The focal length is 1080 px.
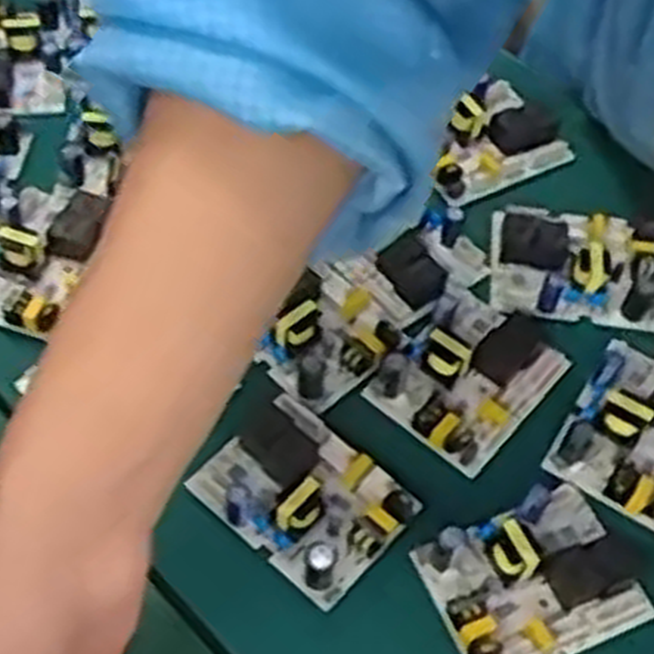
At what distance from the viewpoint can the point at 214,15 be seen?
303mm

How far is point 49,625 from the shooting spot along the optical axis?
0.315m

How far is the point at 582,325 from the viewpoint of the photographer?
1.720 ft

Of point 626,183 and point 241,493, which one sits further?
point 626,183

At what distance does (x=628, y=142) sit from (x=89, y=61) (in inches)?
12.39

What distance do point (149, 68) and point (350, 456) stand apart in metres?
0.214

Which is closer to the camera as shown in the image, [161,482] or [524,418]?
[161,482]

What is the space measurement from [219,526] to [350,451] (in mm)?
65

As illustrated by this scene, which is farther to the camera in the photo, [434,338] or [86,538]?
[434,338]

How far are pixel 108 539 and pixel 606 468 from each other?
9.79 inches

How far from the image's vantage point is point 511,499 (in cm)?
47.4

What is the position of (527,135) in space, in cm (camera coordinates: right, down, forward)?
(10.7, -10.2, 57.5)

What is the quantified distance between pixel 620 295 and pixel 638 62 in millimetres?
111

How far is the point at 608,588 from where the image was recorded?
442 millimetres

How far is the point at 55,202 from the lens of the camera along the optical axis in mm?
551

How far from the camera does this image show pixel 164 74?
0.307 m

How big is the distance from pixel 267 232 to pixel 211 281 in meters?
0.024

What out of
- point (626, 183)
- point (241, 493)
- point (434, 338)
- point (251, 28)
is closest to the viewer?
point (251, 28)

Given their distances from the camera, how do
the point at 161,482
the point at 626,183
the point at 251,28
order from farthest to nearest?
the point at 626,183
the point at 161,482
the point at 251,28

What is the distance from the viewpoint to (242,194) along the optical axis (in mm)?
322

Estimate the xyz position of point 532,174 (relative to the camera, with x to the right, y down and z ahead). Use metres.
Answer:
(0.110, -0.082, 0.580)

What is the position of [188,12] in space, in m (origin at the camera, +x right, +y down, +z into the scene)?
(-0.039, -0.089, 0.303)

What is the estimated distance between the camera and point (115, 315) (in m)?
0.313
